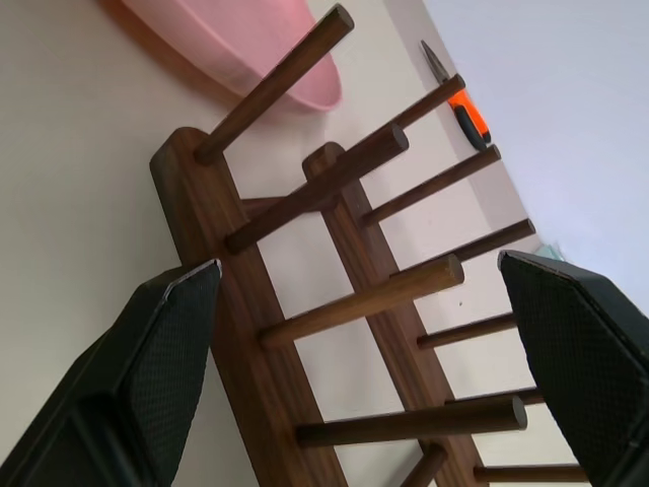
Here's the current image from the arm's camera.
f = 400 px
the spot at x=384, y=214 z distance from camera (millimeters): 227
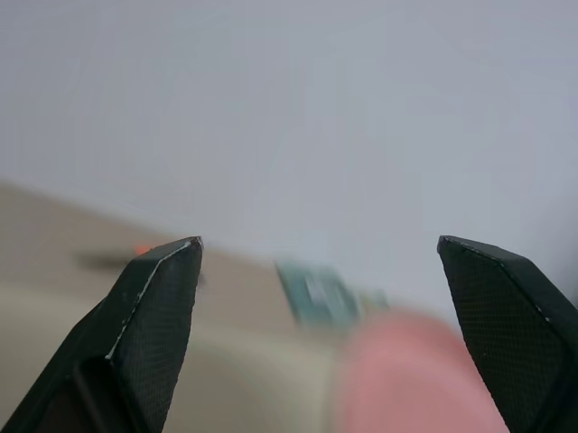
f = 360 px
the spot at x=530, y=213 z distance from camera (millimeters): 819
